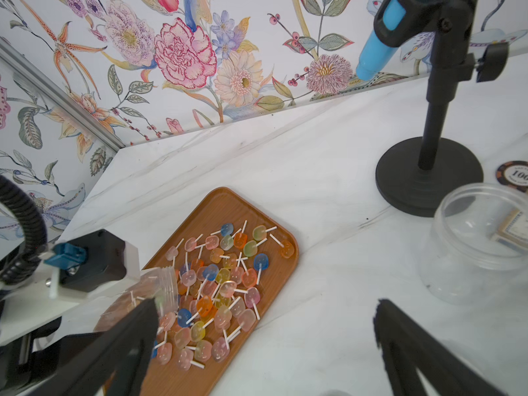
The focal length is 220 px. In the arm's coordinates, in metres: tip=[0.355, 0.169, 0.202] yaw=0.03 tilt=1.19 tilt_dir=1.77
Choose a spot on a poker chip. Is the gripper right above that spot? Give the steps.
Poker chip: pixel (522, 175)
Spot straight below the gripper: (338, 358)
Gap right in the image: about 0.232 m
Gap up in the image: about 0.149 m
Image right, in the arm's axes = (cos(yaw), sin(yaw)) = (cos(0.03), sin(0.03)) = (1.000, 0.030)
Image up, in the arm's axes = (-sin(yaw), cos(yaw)) = (-0.030, 1.000)
Move = gap right * image right + gap up * image up = 0.232 * (1.000, 0.030) + 0.149 * (-0.030, 1.000) = (0.228, 0.156) m
Goal = tip + move = (0.355, 0.169) + (0.228, 0.156) = (0.583, 0.325) m
Distance to move = sqrt(0.228^2 + 0.156^2) = 0.276 m
Lined up (within 0.02 m)? 0.276 >= 0.02, so no
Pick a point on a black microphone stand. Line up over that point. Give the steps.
Black microphone stand: pixel (429, 175)
Spot straight below the gripper: (338, 358)
Gap right in the image: about 0.146 m
Gap up in the image: about 0.166 m
Image right, in the arm's axes = (cos(yaw), sin(yaw)) = (cos(0.03), sin(0.03)) = (1.000, 0.030)
Image up, in the arm's axes = (-sin(yaw), cos(yaw)) = (-0.030, 1.000)
Move = gap right * image right + gap up * image up = 0.146 * (1.000, 0.030) + 0.166 * (-0.030, 1.000) = (0.141, 0.170) m
Goal = tip + move = (0.355, 0.169) + (0.141, 0.170) = (0.496, 0.339) m
Distance to move = sqrt(0.141^2 + 0.170^2) = 0.221 m
Lined up before moving (within 0.02 m)? 0.221 >= 0.02, so no
